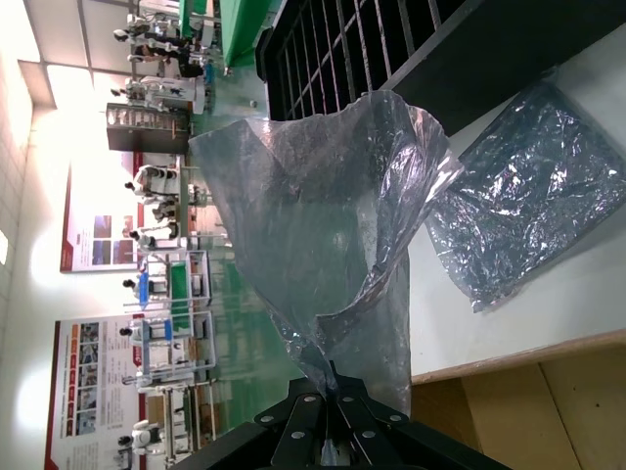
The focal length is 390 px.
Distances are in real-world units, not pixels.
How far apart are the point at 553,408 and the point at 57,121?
827.2cm

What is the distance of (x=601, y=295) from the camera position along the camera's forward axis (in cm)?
34.3

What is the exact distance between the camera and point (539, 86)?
1.275 ft

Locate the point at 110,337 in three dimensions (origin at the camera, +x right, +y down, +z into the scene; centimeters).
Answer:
(-317.2, 164.8, 603.3)

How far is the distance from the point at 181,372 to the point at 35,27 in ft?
18.055

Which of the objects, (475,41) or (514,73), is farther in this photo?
(514,73)

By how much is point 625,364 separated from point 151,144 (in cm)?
757.8

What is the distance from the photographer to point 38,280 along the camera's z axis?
5991mm

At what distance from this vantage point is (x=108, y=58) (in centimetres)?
619.6

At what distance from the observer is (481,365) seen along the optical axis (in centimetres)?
27.8

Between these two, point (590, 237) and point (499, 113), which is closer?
point (590, 237)

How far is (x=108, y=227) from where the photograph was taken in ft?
21.595

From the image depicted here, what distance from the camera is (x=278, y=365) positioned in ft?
11.229

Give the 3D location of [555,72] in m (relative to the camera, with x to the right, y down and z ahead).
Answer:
(0.242, -0.159, 0.376)

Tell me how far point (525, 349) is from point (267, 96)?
0.601m

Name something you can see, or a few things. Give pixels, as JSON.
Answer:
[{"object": "bag", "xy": [323, 216]}]

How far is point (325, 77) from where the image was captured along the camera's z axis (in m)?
0.597

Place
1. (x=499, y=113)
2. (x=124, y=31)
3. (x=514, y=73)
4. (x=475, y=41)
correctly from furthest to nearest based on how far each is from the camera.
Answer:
1. (x=124, y=31)
2. (x=499, y=113)
3. (x=514, y=73)
4. (x=475, y=41)
